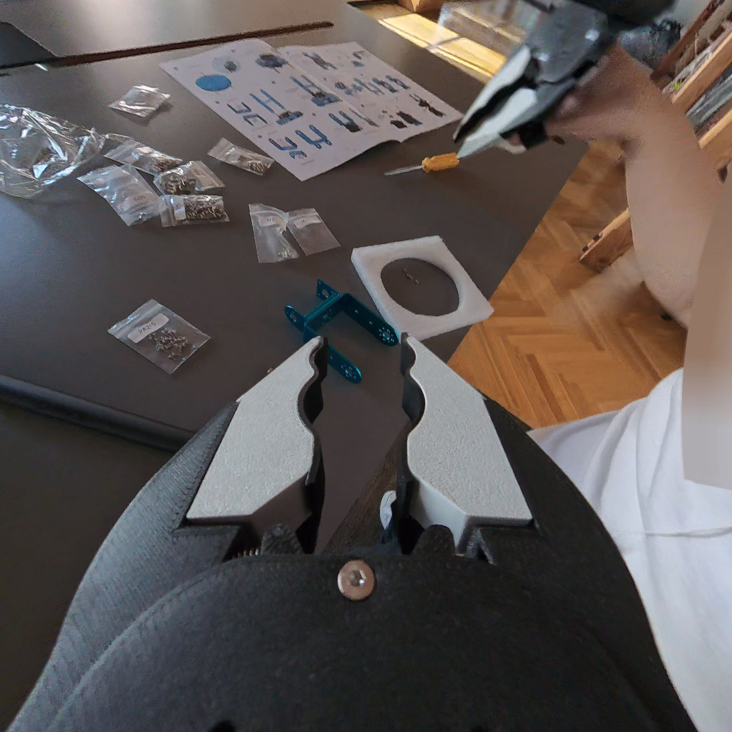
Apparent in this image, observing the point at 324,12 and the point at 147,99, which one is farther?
the point at 324,12

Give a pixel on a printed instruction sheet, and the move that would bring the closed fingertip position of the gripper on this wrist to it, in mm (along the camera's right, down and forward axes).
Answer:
[309,103], offset (-83, -370, 296)

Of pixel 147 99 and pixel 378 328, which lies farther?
pixel 147 99

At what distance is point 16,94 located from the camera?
332mm

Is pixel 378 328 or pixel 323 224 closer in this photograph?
pixel 378 328

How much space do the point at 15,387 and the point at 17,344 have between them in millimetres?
45

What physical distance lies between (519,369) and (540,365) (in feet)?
0.55

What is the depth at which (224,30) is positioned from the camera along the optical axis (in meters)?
0.52

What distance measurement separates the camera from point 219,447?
7.9cm

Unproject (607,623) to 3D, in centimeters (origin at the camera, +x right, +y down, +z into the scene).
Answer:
(3.8, 4.0, 4.8)

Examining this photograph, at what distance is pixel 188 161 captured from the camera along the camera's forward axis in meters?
0.35

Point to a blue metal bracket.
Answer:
(364, 314)

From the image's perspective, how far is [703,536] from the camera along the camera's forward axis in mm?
150

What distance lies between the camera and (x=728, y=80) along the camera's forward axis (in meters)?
3.76

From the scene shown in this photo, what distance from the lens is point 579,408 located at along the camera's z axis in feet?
5.70

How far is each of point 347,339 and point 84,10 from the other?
65.4 cm

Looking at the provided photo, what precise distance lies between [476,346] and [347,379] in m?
1.65

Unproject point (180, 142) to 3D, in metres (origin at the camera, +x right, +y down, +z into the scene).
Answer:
(-0.217, -0.261, 0.359)

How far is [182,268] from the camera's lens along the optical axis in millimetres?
277
